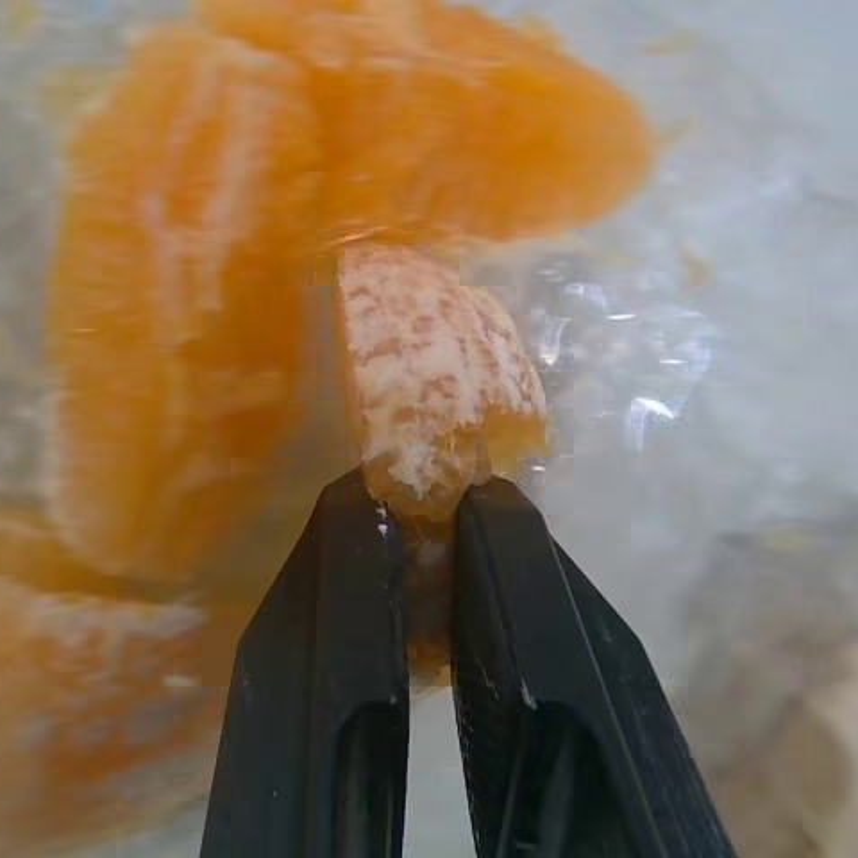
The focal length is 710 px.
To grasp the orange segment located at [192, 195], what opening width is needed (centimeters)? 2.9 centimeters.
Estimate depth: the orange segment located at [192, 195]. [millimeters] 79 millimeters.
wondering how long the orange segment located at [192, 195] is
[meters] 0.064 meters.
